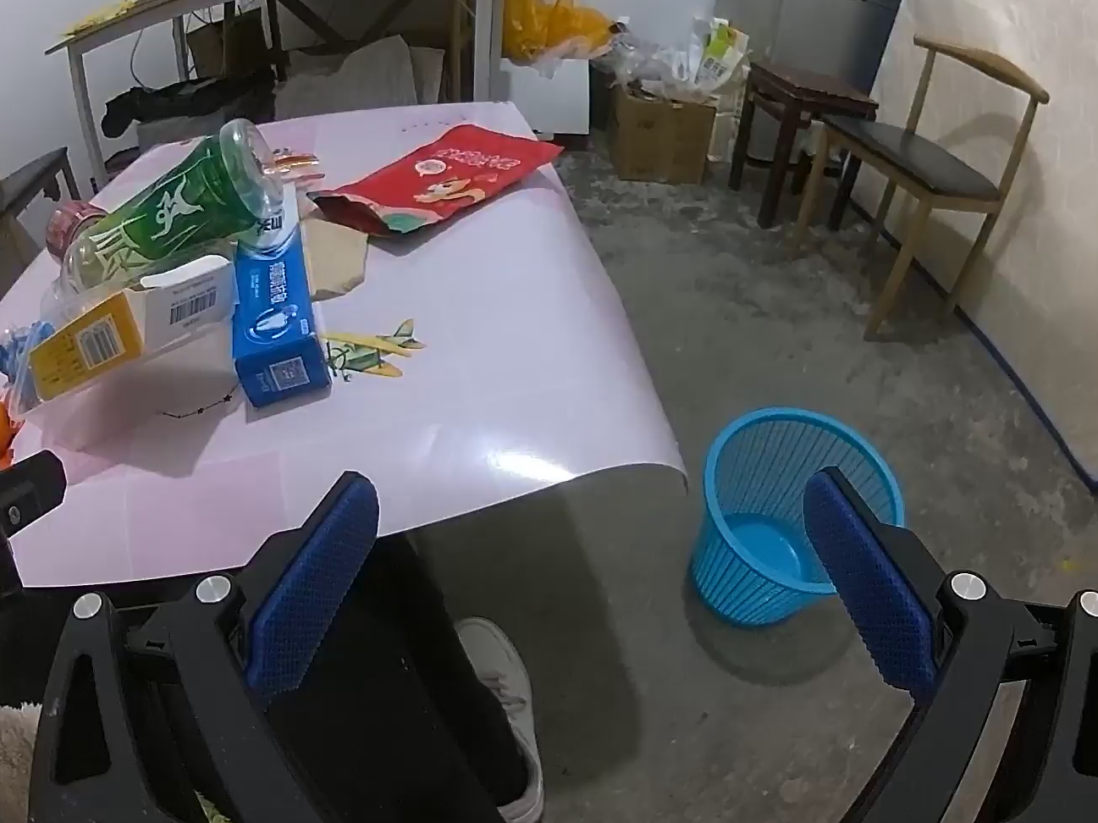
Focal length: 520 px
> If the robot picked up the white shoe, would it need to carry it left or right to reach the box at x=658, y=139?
Right
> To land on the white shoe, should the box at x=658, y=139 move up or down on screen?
Down
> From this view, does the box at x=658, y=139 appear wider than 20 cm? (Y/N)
Y
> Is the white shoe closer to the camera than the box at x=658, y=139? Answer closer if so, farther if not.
Closer
